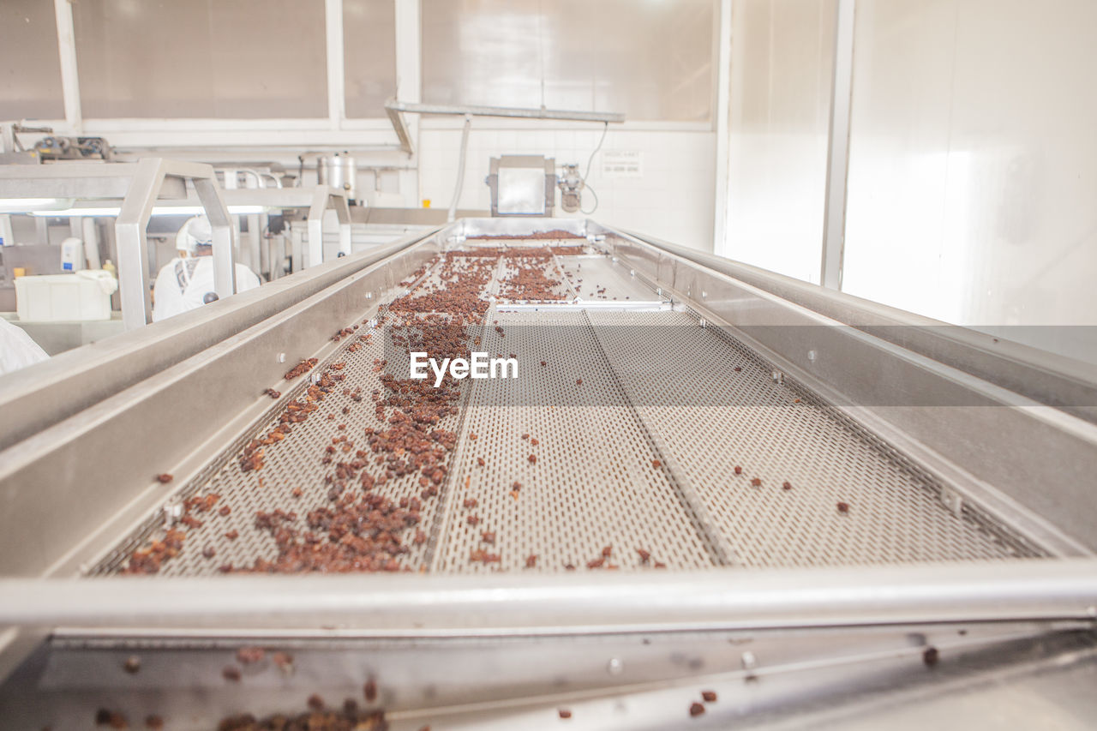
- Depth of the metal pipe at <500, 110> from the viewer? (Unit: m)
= 4.59
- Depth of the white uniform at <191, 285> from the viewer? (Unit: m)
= 3.54
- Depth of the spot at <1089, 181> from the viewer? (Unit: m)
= 2.64
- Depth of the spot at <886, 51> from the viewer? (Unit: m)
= 3.63
